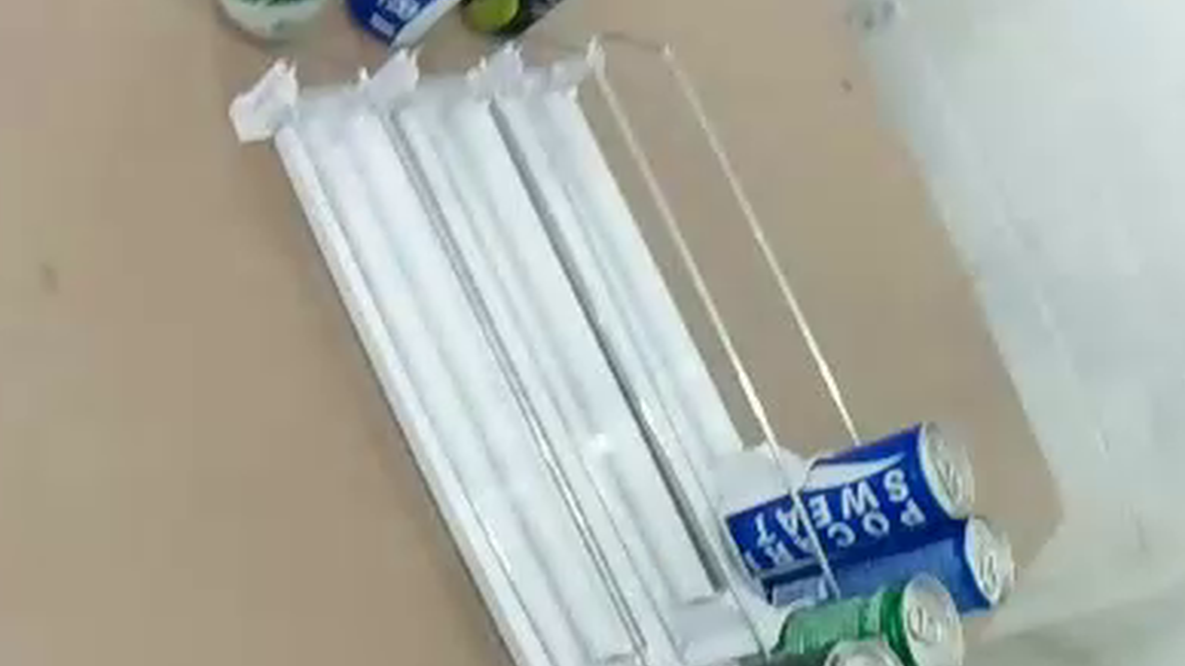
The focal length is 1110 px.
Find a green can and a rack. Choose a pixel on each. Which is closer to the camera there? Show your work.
Green can: pixel (914, 618), depth ~ 47.7 cm
Rack: pixel (569, 429), depth ~ 54.6 cm
Compare the depths: 47.7 < 54.6
Closer: green can
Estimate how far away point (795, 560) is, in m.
0.589
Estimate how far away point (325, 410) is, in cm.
45.3
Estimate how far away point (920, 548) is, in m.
0.551
